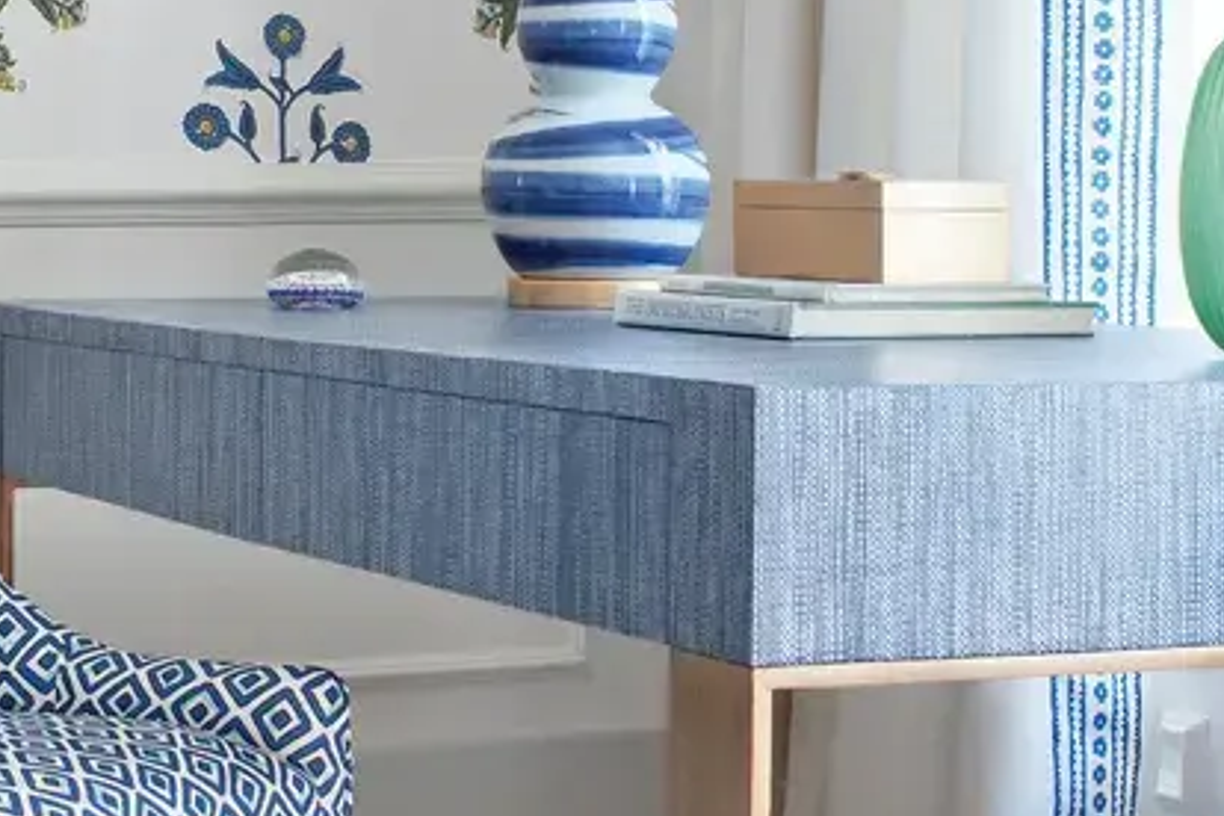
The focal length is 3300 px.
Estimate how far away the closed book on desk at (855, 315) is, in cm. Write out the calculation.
Endpoints: (614, 306), (1096, 321)
True size ≈ 30.7 cm
Apparent size = √((1096 − 614)² + (321 − 306)²) = 482 px
Distance = focal length × true size / apparent size = 3300 × 30.7 / 482 = 210.2 cm
